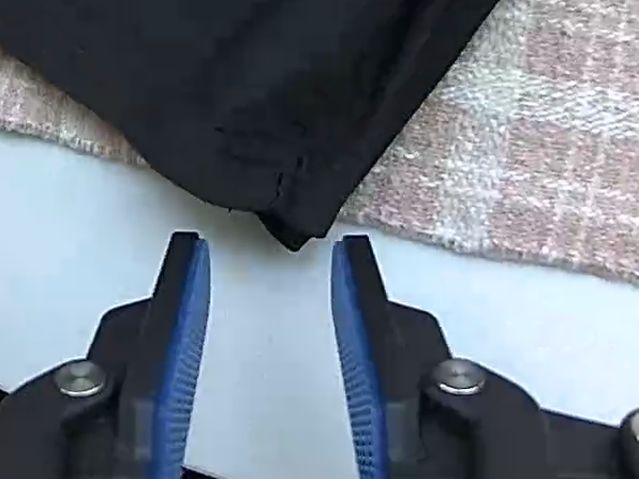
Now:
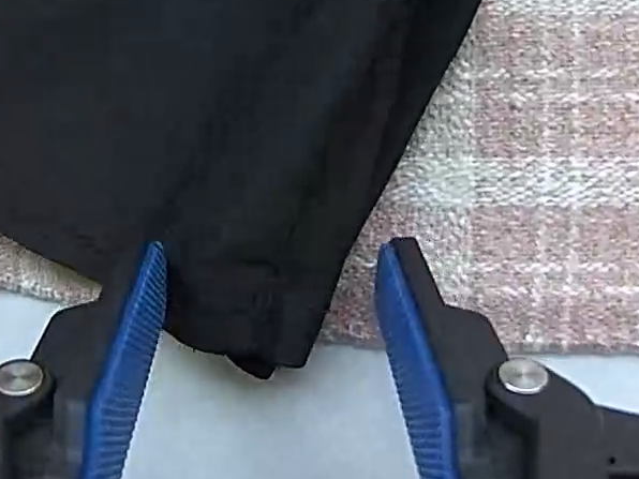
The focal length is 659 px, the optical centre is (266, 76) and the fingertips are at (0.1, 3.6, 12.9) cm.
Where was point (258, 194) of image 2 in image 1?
[299, 79]
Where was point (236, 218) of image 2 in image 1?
[275, 96]
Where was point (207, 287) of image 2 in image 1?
[239, 153]
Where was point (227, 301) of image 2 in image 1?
[257, 168]
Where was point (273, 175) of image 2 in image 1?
[316, 64]
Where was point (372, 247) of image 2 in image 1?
[416, 140]
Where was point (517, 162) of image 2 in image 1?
[559, 84]
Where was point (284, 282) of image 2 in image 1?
[315, 161]
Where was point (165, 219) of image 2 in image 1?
[207, 86]
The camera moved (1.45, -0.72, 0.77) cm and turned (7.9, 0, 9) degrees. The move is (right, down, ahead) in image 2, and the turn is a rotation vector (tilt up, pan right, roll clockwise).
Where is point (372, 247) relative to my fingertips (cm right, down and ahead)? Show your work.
In image 1: (416, 140)
Lens distortion: small
Without the rotation = (416, 140) rotated by (-7.9, 0, -9) degrees = (435, 208)
Shift in x = 435 - 372 = 63 px
Pixels from centre = 435 - 266 = 169 px
Depth = (focal length · move right - pixels from centre · move ahead) / shift = (659 · 1.45 - 169 · 0.77) / 63 = (955.55 - 130.13) / 63 = 825.42 / 63 = 13.1 cm
Right of the camera = (x - centre x) · depth / focal length = (372 - 266) · 13.1 / 659 = 2.1 cm
Down from the camera = (y - centre y) · depth / focal length = (247 - 76) · 13.1 / 659 = 3.4 cm
Offset = (right, down, depth) - fingertips = (2.1, 3.4, 13.1) - (0.1, 3.6, 12.9) = (2.0, -0.2, 0.2) cm
Between the fingers? maybe
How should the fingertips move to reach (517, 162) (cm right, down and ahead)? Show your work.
In image 1: (559, 84)
Lens distortion: too large to triangulate
Depth by eye ≈ 12.3 cm
Right of the camera ≈ 5.0 cm
Down from the camera ≈ 1.7 cm
Offset = (right, down, depth) - fingertips = (5.0, 1.7, 12.3) - (0.1, 3.6, 12.9) = (4.9, -1.9, -0.6) cm
Between the fingers? no
